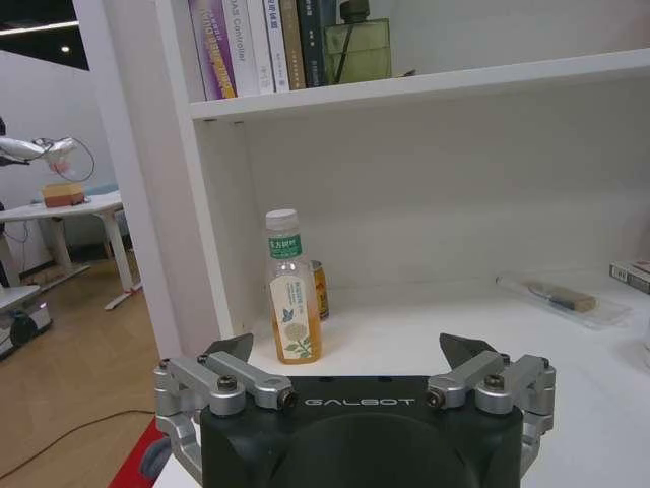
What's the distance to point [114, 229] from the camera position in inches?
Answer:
110.7 inches
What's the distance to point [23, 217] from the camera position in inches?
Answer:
108.2 inches
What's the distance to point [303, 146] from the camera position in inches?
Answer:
27.9 inches
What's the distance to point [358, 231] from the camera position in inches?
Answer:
29.4 inches
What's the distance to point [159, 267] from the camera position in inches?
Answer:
31.1 inches
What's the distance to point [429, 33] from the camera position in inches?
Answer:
25.6 inches
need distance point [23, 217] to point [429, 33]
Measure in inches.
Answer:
122.1 inches
